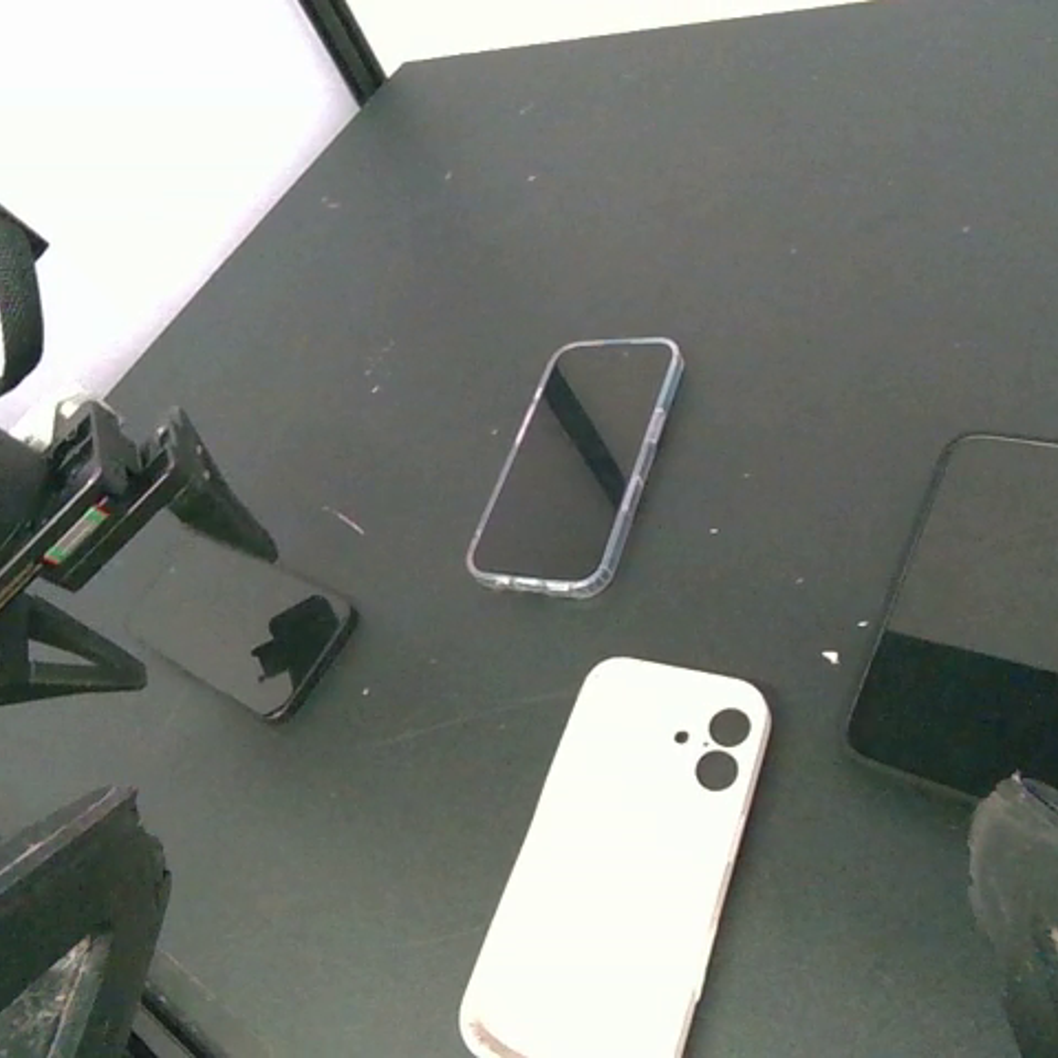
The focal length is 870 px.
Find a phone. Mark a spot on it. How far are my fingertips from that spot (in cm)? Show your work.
Where the fingertips would meet: pixel (567, 832), depth ≈ 9.6 cm
Phone: pixel (591, 959), depth ≈ 29.4 cm
Forward = object depth − fingertip depth = 29.4 − 9.6 = 19.8 cm
Right of the fingertips ≈ 1.4 cm
Down from the fingertips ≈ 11.3 cm
Total distance = √(forward² + right² + down²) = √(19.8² + 1.4² + 11.3²) = 22.8 cm
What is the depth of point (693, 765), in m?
0.32
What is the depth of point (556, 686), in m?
0.37
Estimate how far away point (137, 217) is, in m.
0.73
